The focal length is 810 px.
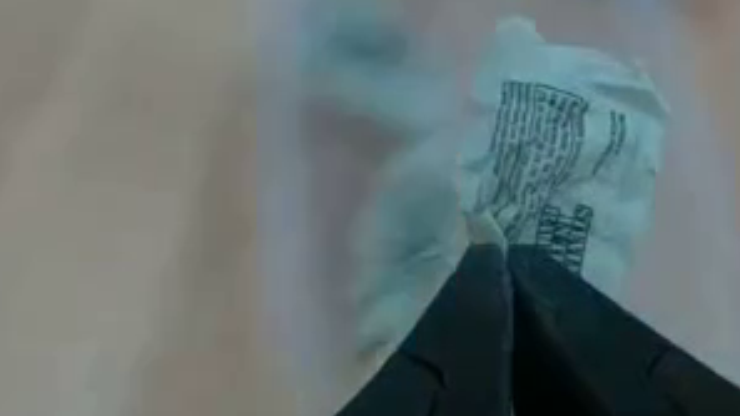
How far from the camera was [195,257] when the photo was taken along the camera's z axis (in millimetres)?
203

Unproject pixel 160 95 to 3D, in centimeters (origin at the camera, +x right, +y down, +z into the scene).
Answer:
(-5.6, -3.1, 22.1)

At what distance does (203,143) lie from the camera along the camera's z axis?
0.216m

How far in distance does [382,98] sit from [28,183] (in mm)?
95

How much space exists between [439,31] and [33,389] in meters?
0.146

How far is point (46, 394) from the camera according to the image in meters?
0.185

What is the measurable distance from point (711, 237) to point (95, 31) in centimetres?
18.4

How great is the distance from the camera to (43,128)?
0.211 meters

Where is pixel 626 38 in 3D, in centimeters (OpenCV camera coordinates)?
(8.4, -5.5, 25.6)

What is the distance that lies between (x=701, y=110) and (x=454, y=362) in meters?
0.205

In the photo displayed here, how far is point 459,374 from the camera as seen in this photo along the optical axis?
7.0 centimetres

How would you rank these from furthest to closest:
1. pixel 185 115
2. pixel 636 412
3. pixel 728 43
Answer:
pixel 728 43, pixel 185 115, pixel 636 412

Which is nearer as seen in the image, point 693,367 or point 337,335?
point 693,367

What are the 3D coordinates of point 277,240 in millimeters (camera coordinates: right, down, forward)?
(-23, 8, 208)

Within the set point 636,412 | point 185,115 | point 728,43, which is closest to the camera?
point 636,412

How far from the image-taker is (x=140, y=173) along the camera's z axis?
8.27 inches

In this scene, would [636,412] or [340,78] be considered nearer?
[636,412]

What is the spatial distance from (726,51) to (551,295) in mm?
210

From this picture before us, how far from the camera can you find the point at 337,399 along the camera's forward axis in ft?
0.635

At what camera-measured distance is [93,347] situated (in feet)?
0.624

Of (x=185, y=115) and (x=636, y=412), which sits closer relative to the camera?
(x=636, y=412)

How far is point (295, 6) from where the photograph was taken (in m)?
0.241

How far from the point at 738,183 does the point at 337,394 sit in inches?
5.39
